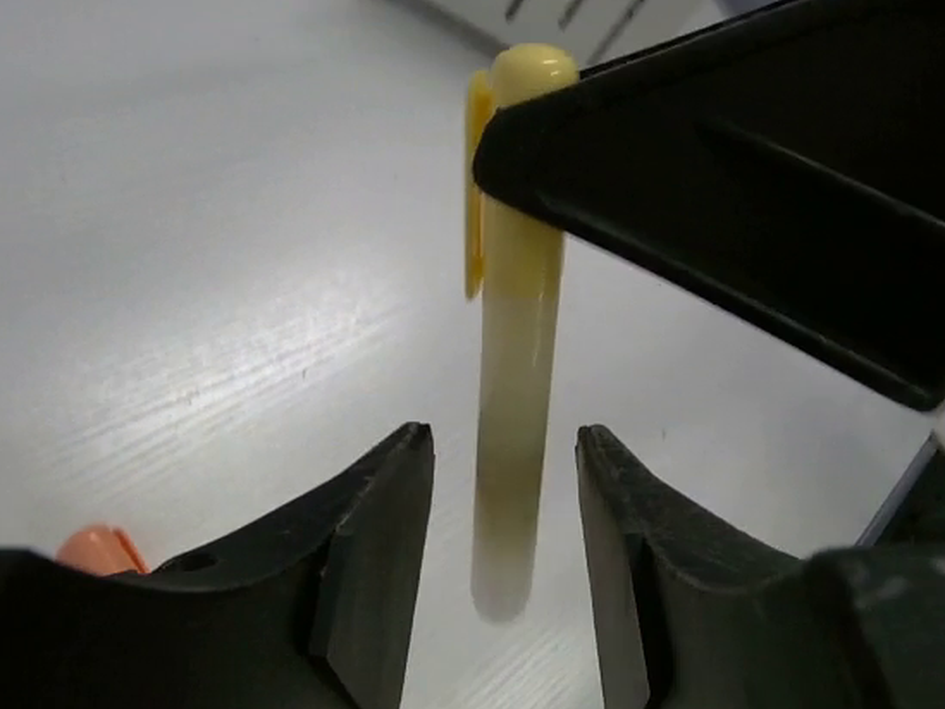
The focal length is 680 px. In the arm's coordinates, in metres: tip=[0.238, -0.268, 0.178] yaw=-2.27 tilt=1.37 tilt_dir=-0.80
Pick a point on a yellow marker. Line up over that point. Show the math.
Yellow marker: pixel (513, 253)
Spot straight below the gripper: (501, 435)
Offset right in the image ≈ -0.017 m
Offset up in the image ≈ 0.017 m
Image right, in the arm's axes = (cos(yaw), sin(yaw)) = (cos(-2.27), sin(-2.27)) = (-0.644, -0.765)
Image up, in the arm's axes = (-sin(yaw), cos(yaw)) = (0.765, -0.644)
Move = offset right * image right + offset up * image up = -0.017 * (-0.644, -0.765) + 0.017 * (0.765, -0.644) = (0.024, 0.002) m
Target = tip + move = (0.238, -0.268) + (0.024, 0.002) = (0.262, -0.266) m
Length of the move = sqrt(0.024^2 + 0.002^2) = 0.024 m
Lined up before moving (within 0.02 m)? 0.024 >= 0.02, so no
